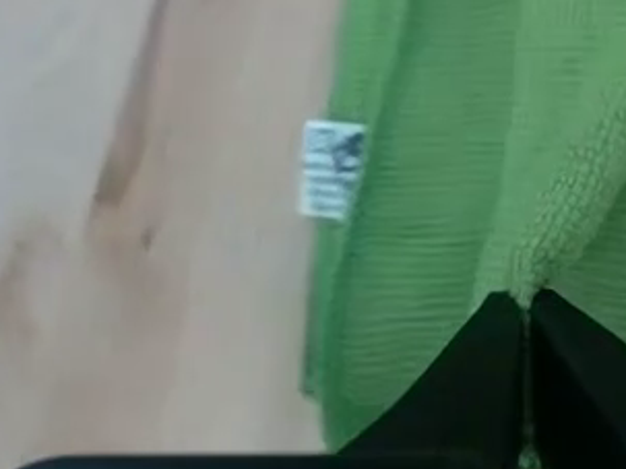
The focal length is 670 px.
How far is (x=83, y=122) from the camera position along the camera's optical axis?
17.3cm

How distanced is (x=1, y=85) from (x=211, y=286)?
75 mm

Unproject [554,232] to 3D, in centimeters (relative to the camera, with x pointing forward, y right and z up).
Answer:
(11.2, 4.2, 0.0)

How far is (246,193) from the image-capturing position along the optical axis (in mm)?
158

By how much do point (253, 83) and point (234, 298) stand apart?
49mm

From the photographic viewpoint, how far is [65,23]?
175 mm

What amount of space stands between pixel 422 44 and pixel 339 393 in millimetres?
75

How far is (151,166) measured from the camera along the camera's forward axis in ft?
0.547

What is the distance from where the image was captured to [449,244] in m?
0.133

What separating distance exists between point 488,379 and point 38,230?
0.452ft

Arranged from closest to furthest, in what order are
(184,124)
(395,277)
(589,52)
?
(589,52) → (395,277) → (184,124)

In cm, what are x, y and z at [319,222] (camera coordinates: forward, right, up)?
(14.8, 0.2, 0.3)

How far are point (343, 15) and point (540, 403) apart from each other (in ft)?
0.311

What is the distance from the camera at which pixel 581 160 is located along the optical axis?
4.38 inches

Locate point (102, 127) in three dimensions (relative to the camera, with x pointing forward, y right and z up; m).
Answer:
(0.172, -0.049, 0.026)

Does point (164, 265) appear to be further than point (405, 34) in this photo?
Yes

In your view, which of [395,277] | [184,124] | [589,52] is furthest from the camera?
[184,124]

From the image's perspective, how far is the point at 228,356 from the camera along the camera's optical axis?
16.1 cm

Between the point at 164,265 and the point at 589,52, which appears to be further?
the point at 164,265

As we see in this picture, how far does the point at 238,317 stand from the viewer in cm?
15.9

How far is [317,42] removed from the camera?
150 mm

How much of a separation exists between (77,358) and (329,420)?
0.068 m

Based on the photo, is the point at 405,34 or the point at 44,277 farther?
the point at 44,277
